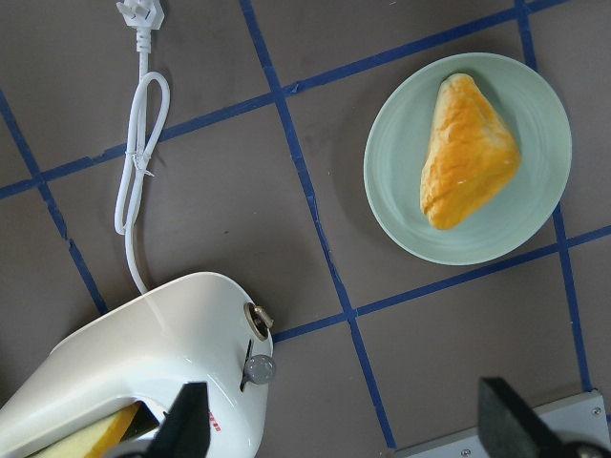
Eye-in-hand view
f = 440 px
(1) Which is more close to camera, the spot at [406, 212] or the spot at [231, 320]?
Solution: spot at [231, 320]
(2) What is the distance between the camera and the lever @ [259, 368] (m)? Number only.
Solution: 0.341
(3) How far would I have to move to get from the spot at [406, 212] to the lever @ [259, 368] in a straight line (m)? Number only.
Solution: 0.213
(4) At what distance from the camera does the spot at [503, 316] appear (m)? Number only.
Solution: 0.489
